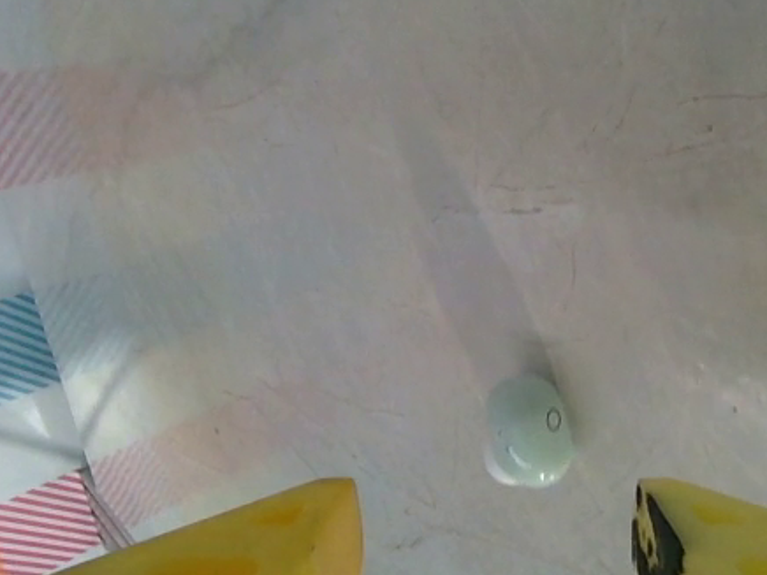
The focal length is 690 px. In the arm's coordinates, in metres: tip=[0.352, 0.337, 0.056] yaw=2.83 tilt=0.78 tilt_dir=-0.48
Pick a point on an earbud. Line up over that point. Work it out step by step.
Earbud: at (528, 431)
Where the gripper would land: (656, 398)
Error right in the image ≈ -0.020 m
Error up in the image ≈ -0.011 m
Image right, in the arm's axes = (cos(yaw), sin(yaw)) = (cos(2.83), sin(2.83)) = (-0.952, 0.307)
Image up, in the arm's axes = (-sin(yaw), cos(yaw)) = (-0.307, -0.952)
Move = error right · image right + error up · image up = -0.020 · (-0.952, 0.307) + (-0.011) · (-0.307, -0.952) = (0.022, 0.004) m
Goal = tip + move = (0.352, 0.337) + (0.022, 0.004) = (0.374, 0.341) m
Length of the move = √(0.022² + 0.004²) = 0.022 m
Lined up before the move (within 0.02 m)? 0.022 ≥ 0.02, so no
